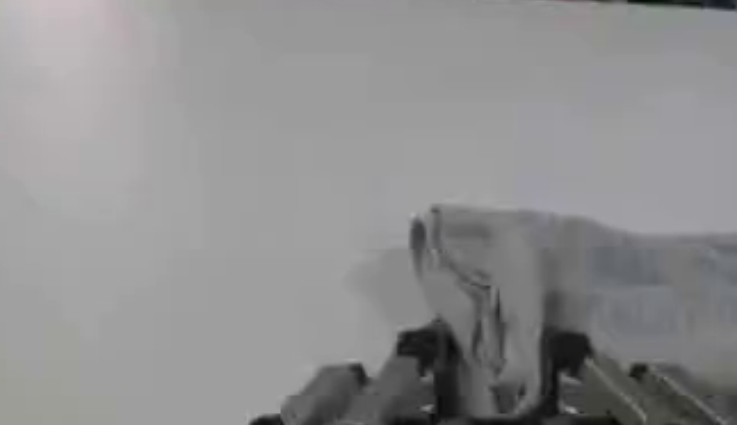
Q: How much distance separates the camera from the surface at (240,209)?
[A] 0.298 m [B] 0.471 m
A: A
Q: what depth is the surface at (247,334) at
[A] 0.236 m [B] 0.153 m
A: A
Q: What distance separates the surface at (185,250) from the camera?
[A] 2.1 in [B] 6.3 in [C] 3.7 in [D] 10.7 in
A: D
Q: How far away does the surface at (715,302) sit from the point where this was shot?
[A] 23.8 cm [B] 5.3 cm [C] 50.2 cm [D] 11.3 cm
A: A
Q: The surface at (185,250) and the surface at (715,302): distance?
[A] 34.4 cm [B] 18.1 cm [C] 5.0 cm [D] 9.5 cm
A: B
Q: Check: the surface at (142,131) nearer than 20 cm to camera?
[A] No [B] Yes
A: A
